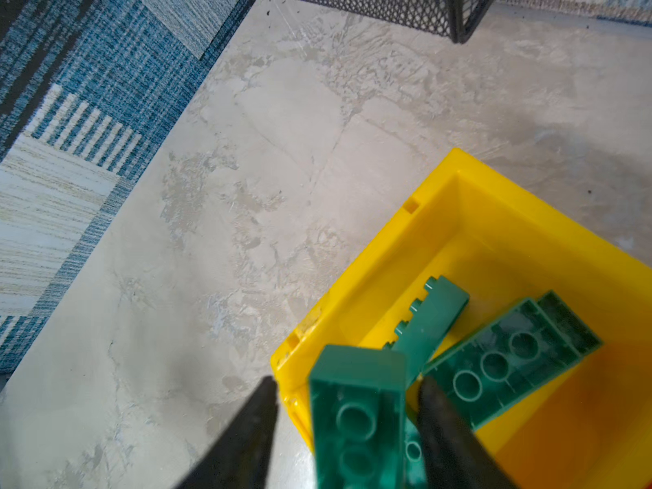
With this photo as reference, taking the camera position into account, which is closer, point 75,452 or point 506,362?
point 506,362

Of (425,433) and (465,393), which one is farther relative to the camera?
(465,393)

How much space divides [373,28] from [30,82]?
0.40m

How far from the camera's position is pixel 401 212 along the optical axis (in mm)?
135

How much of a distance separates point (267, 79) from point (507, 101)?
0.862 feet

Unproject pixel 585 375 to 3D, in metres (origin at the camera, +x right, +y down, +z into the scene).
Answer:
(0.135, 0.064, 0.134)

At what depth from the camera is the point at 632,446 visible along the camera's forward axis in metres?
0.08

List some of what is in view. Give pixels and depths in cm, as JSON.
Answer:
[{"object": "yellow bin", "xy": [554, 224], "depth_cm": 10.4}]

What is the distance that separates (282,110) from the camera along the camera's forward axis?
1.019 feet

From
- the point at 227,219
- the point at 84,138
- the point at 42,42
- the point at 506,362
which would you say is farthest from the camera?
the point at 84,138

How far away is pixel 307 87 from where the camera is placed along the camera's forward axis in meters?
0.30

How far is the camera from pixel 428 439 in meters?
0.08

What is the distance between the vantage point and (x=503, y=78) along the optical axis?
204mm

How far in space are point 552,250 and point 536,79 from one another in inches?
6.19

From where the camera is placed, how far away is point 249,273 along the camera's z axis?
27.4 centimetres

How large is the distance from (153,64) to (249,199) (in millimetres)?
281

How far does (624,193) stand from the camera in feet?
0.50

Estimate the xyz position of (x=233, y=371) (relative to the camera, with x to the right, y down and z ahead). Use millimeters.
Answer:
(-82, 107, 256)
